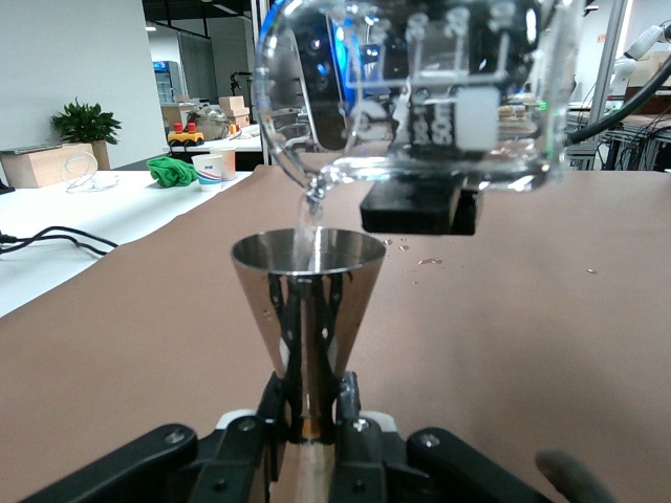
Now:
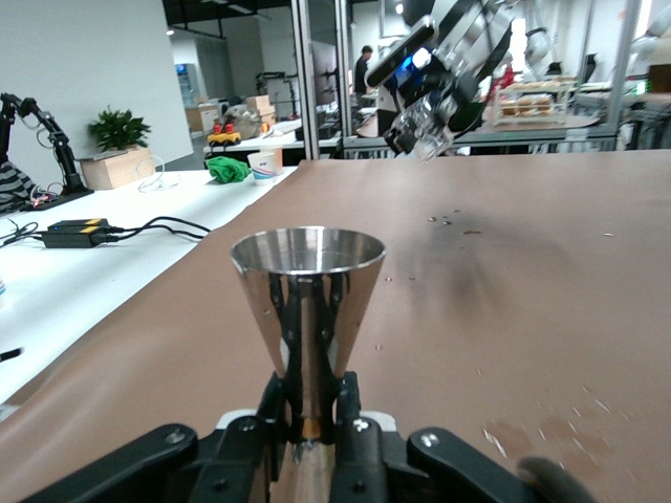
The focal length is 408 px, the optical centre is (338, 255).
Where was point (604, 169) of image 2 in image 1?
[584, 189]
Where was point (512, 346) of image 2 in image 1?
hidden
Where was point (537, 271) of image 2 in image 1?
[500, 320]
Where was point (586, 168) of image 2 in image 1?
[565, 187]
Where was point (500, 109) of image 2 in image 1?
hidden
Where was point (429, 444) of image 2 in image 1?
on the gripper
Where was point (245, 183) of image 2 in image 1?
[190, 188]
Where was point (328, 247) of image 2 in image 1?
moved
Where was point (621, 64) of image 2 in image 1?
[601, 84]
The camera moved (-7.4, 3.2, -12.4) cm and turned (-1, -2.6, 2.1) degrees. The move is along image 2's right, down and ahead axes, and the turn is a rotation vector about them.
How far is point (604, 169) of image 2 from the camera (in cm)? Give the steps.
Same point in image 1: (584, 189)
Lens distortion: small
Without the rotation = (584, 189) rotated by (1, 2.6, -2.1) degrees = (608, 170)
Parallax in x = 608 - 604 = 4 px, too small to triangulate
Depth ≈ 102.3 cm
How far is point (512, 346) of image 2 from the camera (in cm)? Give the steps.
Same point in image 1: hidden, so can't triangulate
Depth ≈ 39.4 cm
